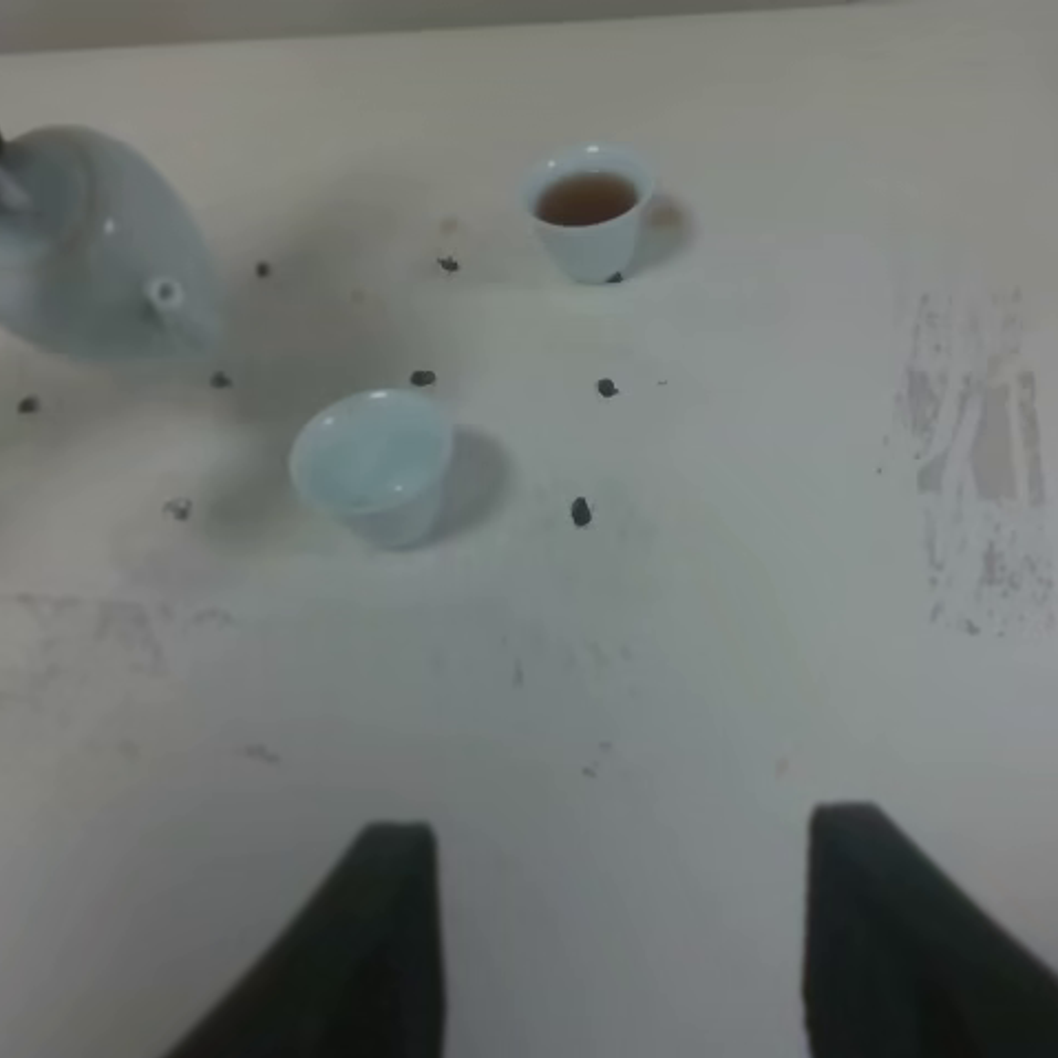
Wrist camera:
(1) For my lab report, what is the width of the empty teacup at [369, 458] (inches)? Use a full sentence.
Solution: The width of the empty teacup at [369, 458] is 2.2 in.
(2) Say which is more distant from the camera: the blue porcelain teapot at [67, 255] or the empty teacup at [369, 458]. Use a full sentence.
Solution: For the blue porcelain teapot at [67, 255] versus the empty teacup at [369, 458], the deeper object is the empty teacup.
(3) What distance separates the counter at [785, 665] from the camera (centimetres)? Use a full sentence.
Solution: The z-distance from the camera to the counter at [785, 665] is 43.3 cm.
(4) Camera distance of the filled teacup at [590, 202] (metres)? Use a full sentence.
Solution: From where the picture was taken, the filled teacup at [590, 202] is about 0.566 m away.
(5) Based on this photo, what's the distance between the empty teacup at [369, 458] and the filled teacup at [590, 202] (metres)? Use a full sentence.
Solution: Measured in 3D, the distance from the empty teacup at [369, 458] to the filled teacup at [590, 202] is 0.160 m.
